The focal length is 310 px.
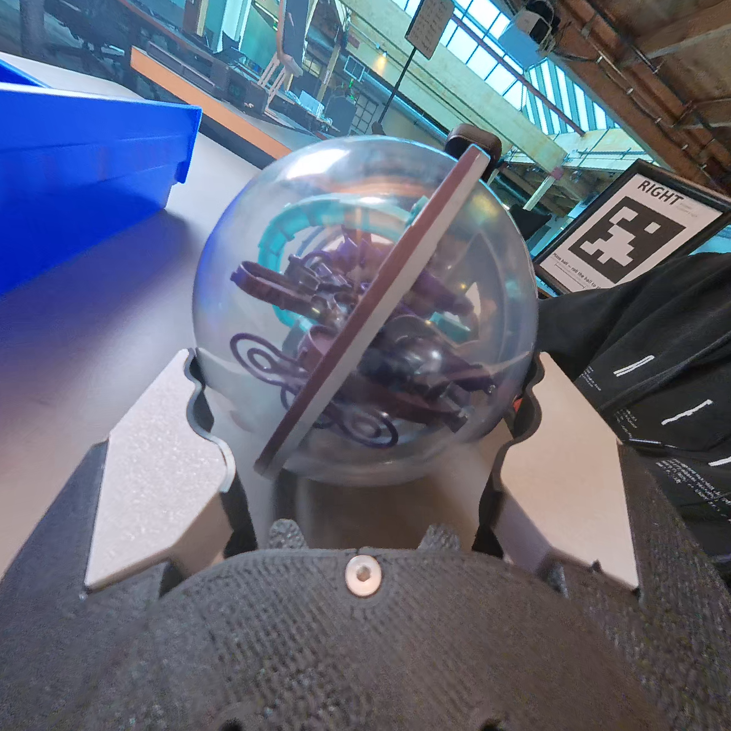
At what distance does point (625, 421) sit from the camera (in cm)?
26.8

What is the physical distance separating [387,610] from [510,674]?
0.057 feet

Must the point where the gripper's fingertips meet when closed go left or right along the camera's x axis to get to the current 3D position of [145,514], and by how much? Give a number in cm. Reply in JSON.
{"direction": "left", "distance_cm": 4.5}

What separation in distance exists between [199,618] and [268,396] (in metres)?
0.060

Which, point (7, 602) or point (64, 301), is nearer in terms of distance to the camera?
point (7, 602)

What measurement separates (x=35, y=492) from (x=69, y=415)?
0.119 feet

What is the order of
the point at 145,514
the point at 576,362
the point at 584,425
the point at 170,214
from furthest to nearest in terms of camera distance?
the point at 576,362 > the point at 170,214 > the point at 584,425 > the point at 145,514

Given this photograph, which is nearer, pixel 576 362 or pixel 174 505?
pixel 174 505

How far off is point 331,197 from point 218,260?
4.3 cm

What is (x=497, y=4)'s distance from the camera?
3717 mm

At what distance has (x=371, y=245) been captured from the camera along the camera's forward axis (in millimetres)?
93

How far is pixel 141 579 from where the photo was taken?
0.174ft

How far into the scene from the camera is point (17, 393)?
0.135 m

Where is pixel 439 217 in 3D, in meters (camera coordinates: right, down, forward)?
(0.019, -0.038, 0.080)

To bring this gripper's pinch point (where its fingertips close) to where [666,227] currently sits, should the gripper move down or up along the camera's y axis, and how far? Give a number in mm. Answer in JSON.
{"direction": "up", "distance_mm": 282}

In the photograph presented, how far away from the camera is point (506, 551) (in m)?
0.070

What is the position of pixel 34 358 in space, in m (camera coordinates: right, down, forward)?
(-0.161, -0.003, 0.149)

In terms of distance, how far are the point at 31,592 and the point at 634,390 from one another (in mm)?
373

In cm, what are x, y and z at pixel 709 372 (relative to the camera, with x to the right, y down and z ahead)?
(27.7, 0.5, 24.7)

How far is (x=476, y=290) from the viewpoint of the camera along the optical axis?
9.8 centimetres

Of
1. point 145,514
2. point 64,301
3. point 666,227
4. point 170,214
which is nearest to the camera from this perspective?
point 145,514

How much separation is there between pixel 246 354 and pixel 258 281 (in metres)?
0.023

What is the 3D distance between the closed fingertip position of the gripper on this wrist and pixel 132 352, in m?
0.138

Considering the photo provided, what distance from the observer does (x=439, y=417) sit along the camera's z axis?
10.1 cm

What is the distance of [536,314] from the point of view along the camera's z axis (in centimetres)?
11.1

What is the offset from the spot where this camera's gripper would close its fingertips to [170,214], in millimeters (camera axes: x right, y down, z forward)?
(-203, -142, 166)

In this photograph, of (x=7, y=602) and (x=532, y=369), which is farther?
(x=532, y=369)
